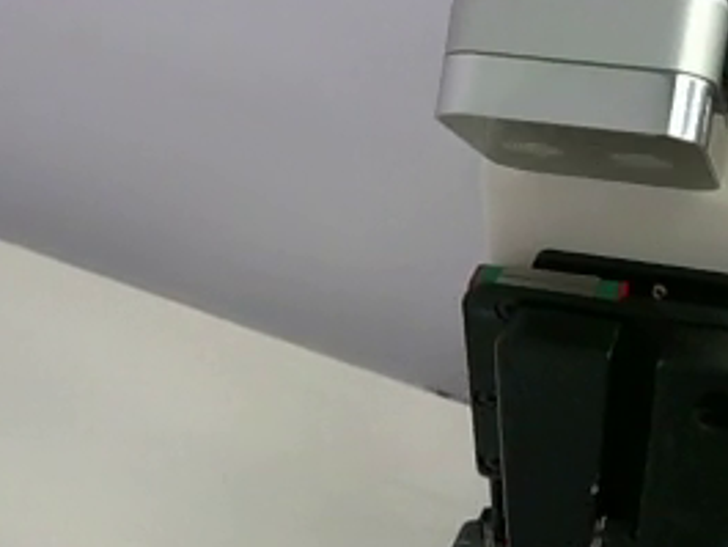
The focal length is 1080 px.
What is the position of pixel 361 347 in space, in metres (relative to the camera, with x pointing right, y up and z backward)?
(-0.001, -0.060, -0.887)

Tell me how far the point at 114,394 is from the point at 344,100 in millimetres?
264

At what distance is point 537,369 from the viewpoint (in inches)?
7.42

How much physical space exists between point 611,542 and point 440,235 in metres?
0.710

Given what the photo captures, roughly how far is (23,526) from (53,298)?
23.1 centimetres

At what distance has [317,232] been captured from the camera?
0.853 m

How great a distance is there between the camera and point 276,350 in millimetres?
806

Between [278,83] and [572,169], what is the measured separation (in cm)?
64.5

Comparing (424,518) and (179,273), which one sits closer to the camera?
(424,518)

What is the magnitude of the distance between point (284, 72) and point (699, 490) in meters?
0.662

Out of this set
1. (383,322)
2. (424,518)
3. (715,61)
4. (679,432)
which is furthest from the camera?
(383,322)

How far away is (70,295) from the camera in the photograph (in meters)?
0.796

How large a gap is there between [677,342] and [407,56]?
0.625 meters

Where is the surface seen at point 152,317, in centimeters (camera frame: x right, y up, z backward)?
(-14.6, -3.3, -80.0)

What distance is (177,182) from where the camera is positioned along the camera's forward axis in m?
0.861

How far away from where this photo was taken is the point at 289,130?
825 mm

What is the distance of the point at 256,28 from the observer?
801 millimetres

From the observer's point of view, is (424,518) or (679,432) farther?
(424,518)

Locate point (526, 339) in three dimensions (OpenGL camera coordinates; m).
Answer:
(0.028, -0.011, -0.189)

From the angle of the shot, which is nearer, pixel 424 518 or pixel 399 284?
pixel 424 518

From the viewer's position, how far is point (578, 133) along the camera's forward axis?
0.159 metres

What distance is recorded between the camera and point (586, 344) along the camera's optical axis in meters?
0.185

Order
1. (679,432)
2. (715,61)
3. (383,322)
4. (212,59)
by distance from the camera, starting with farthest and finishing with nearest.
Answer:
(383,322), (212,59), (679,432), (715,61)
